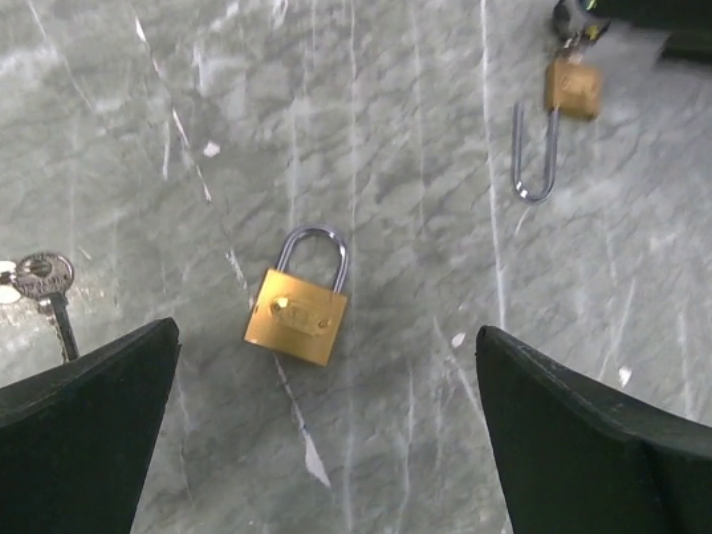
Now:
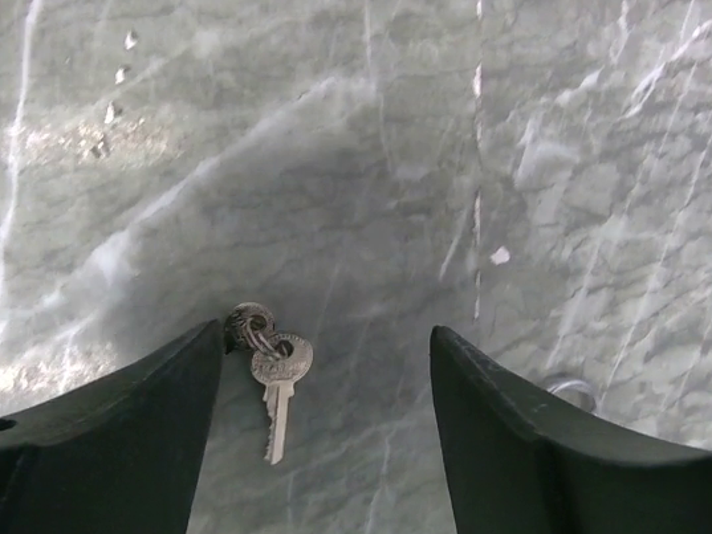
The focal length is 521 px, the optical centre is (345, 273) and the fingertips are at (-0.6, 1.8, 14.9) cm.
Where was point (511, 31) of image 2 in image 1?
out of view
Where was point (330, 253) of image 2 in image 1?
[62, 179]
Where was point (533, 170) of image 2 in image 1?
[212, 81]
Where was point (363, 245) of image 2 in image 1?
[89, 167]
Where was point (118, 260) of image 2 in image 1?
out of view
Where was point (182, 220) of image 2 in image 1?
out of view
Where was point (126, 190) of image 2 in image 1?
out of view
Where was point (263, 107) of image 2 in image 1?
out of view
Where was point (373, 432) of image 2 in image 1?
[154, 315]
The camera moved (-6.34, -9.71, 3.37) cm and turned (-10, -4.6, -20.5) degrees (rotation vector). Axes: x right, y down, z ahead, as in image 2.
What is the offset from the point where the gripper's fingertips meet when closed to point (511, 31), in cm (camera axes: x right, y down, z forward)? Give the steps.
In image 1: out of view, so can't triangulate
Depth by eye ~ 16.2 cm
Right of the camera = (x - centre x) * depth / focal length = (511 - 345) * 16.2 / 521 = 5.2 cm
Down from the camera = (y - centre y) * depth / focal length = (31 - 273) * 16.2 / 521 = -7.5 cm
Offset = (right, down, depth) - fingertips = (5.2, -7.5, 16.2) - (-0.6, 1.8, 14.9) = (5.8, -9.3, 1.3) cm
Between the fingers? no
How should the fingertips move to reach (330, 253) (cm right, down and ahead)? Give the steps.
In image 1: (62, 179)
Lens distortion: small
Corrected for the turn = (62, 179) rotated by (10, 4.6, 20.5) degrees = (165, -2)
Shift in y = -2 - 253 = -255 px
Pixels from centre = -2 - 273 = -275 px
Depth = (focal length * move down - pixels from centre * move ahead) / shift = (521 * (-9.71) - (-275) * 3.37) / (-255) = (-5058.91 - (-926.75)) / (-255) = -4132.16 / (-255) = 16.2 cm
Right of the camera = (x - centre x) * depth / focal length = (330 - 345) * 16.2 / 521 = -0.5 cm
Down from the camera = (y - centre y) * depth / focal length = (253 - 273) * 16.2 / 521 = -0.6 cm
Offset = (right, down, depth) - fingertips = (-0.5, -0.6, 16.2) - (-0.6, 1.8, 14.9) = (0.1, -2.4, 1.3) cm
Between the fingers? no
